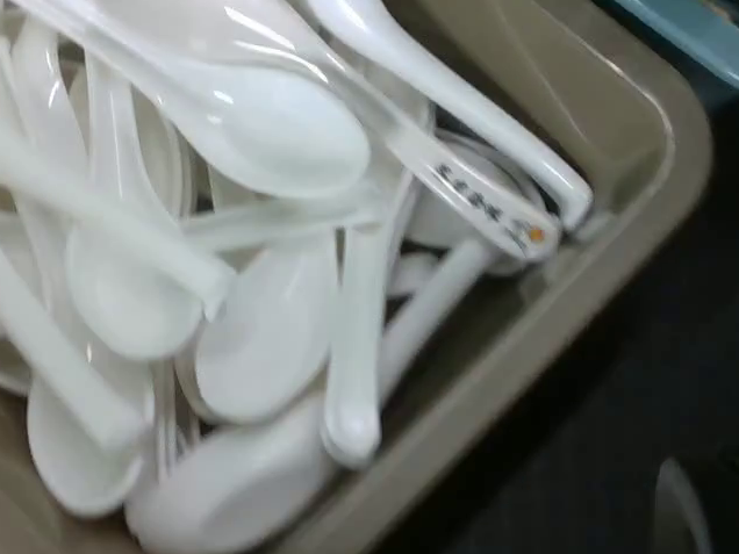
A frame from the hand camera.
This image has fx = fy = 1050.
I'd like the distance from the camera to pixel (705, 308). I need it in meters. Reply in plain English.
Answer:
Pixel (705, 308) sits about 0.386 m away.
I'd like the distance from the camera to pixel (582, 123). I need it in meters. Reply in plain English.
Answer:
Pixel (582, 123) sits about 0.343 m away.
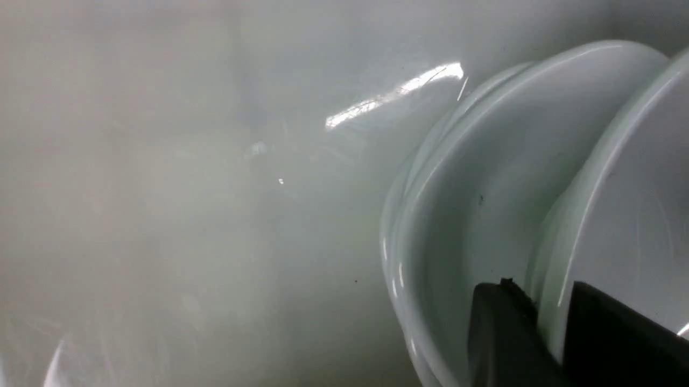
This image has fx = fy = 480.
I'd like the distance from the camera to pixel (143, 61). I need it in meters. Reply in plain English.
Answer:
Pixel (143, 61) sits about 0.186 m away.
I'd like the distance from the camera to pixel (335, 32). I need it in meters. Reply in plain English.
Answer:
Pixel (335, 32) sits about 0.201 m away.
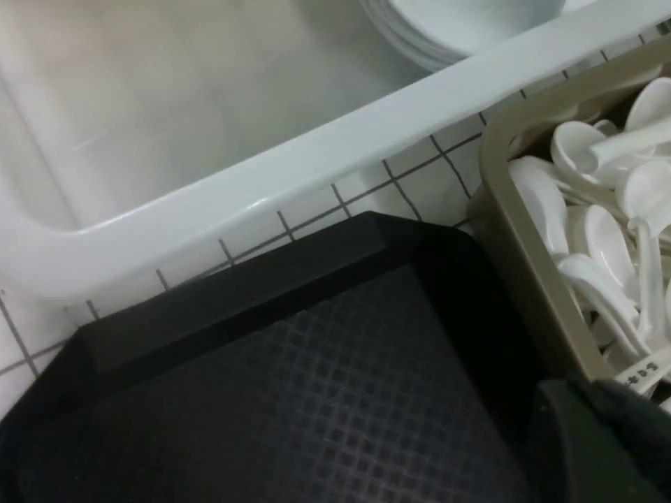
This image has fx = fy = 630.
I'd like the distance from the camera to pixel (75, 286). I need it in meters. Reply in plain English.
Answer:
Pixel (75, 286) sits about 0.222 m away.
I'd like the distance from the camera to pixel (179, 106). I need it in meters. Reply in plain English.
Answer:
Pixel (179, 106) sits about 0.392 m away.
